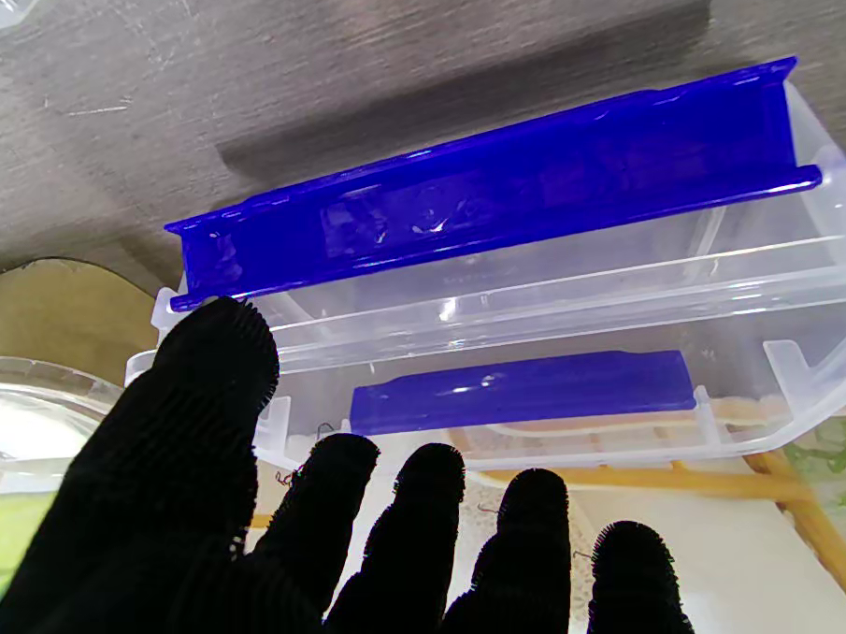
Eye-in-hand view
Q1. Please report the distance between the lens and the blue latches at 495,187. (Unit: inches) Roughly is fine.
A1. 4 in.

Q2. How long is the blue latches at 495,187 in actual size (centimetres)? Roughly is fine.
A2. 14 cm.

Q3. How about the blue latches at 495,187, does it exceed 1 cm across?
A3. Yes.

